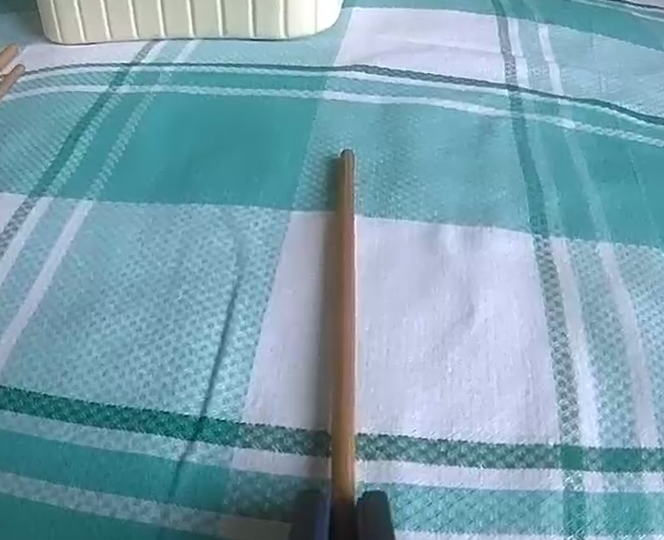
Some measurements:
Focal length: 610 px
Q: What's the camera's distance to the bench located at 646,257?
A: about 18.1cm
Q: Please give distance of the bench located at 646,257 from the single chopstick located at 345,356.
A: about 10.9cm
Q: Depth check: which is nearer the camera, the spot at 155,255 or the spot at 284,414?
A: the spot at 284,414
